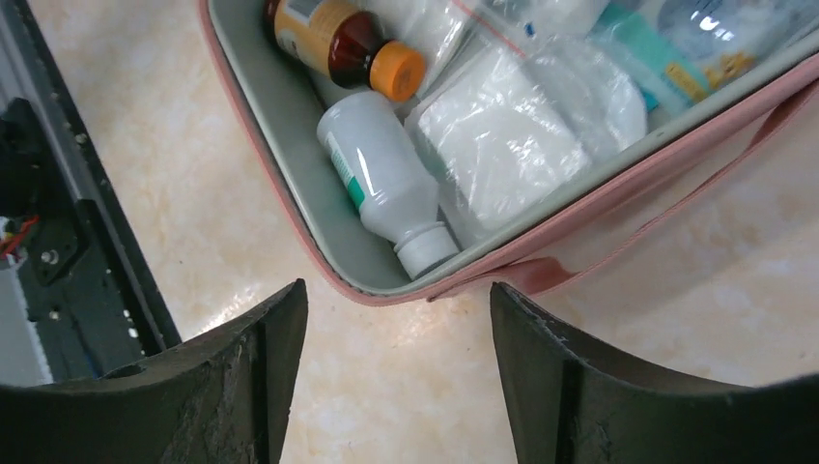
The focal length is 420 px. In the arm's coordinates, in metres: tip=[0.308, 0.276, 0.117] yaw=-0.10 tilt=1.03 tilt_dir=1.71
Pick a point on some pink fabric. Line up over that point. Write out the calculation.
Pink fabric: at (536, 275)
Spot straight below the gripper: (413, 291)
Gap right in the picture ≈ 0.039 m
Gap up in the picture ≈ 0.008 m
Picture right, in the arm's axes = (cos(yaw), sin(yaw)) = (cos(-0.10), sin(-0.10)) = (0.995, -0.100)
Picture up, in the arm's axes = (-sin(yaw), cos(yaw)) = (0.100, 0.995)
Move = gap right × picture right + gap up × picture up = 0.039 × (0.995, -0.100) + 0.008 × (0.100, 0.995) = (0.040, 0.004) m
Target = tip + move = (0.308, 0.276) + (0.040, 0.004) = (0.348, 0.280) m
Length of the move = √(0.040² + 0.004²) = 0.040 m
Lined up before the move (within 0.02 m)? 0.040 ≥ 0.02, so no
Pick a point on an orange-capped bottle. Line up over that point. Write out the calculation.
Orange-capped bottle: at (328, 33)
Spot straight below the gripper: (413, 291)
Gap right in the picture ≈ -0.054 m
Gap up in the picture ≈ 0.132 m
Picture right, in the arm's axes = (cos(yaw), sin(yaw)) = (cos(-0.10), sin(-0.10)) = (0.995, -0.100)
Picture up, in the arm's axes = (-sin(yaw), cos(yaw)) = (0.100, 0.995)
Move = gap right × picture right + gap up × picture up = -0.054 × (0.995, -0.100) + 0.132 × (0.100, 0.995) = (-0.041, 0.137) m
Target = tip + move = (0.308, 0.276) + (-0.041, 0.137) = (0.267, 0.413) m
Length of the move = √((-0.041)² + 0.137²) = 0.143 m
Lined up before the move (within 0.02 m)? 0.143 ≥ 0.02, so no
